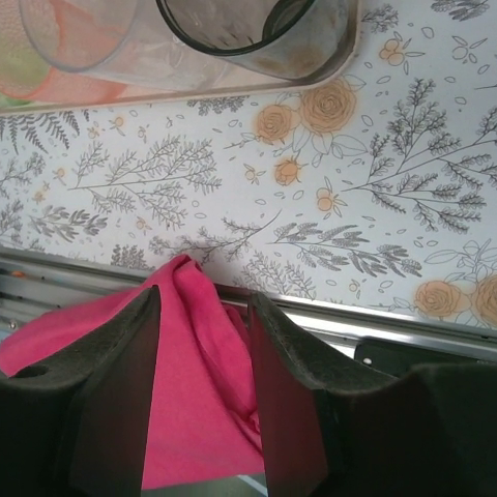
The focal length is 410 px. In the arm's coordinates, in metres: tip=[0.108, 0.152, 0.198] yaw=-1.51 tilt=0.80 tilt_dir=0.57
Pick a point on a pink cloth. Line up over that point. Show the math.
Pink cloth: pixel (186, 415)
Spot straight below the gripper: (315, 230)
Gap right in the picture: about -0.083 m
Gap up in the picture: about -0.151 m
Picture right, in the arm's axes = (cos(yaw), sin(yaw)) = (cos(-1.51), sin(-1.51)) = (0.061, -0.998)
Picture up, in the arm's axes = (-sin(yaw), cos(yaw)) = (0.998, 0.061)
Move = gap right * picture right + gap up * picture up = -0.083 * (0.061, -0.998) + (-0.151) * (0.998, 0.061) = (-0.156, 0.074) m
Target = tip + move = (0.108, 0.152) + (-0.156, 0.074) = (-0.048, 0.226) m
Distance to move = sqrt((-0.156)^2 + 0.074^2) = 0.173 m
Lined up to begin with (within 0.02 m)? 0.173 >= 0.02, so no
